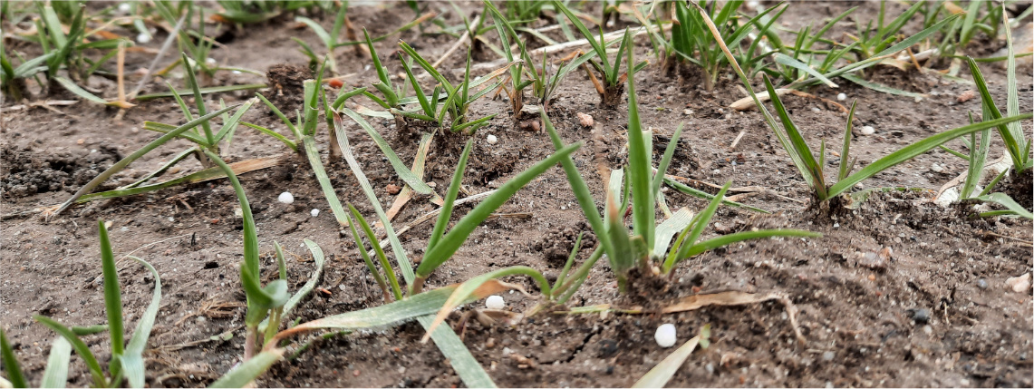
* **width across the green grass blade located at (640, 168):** 0.4 centimeters
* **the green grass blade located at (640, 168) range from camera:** 19.8 centimeters
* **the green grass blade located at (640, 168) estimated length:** 4.8 centimeters
